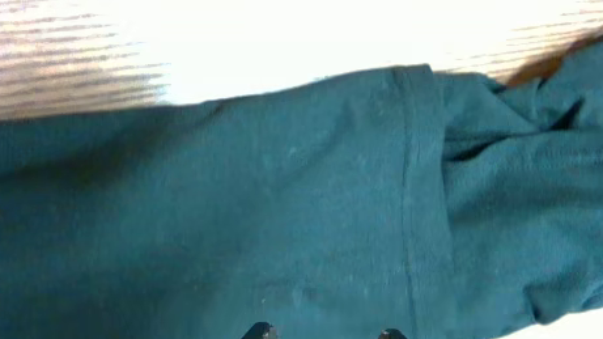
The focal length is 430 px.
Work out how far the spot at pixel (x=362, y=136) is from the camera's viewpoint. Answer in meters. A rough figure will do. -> about 0.21 meters
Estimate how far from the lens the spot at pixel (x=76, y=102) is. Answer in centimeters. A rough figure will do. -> about 19 centimeters
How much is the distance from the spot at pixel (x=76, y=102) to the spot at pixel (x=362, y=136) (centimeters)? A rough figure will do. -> about 13 centimeters
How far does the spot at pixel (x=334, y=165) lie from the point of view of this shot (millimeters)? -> about 214 millimeters
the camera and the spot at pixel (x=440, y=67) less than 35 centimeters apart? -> yes
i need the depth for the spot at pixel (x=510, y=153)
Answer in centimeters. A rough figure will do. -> about 23 centimeters
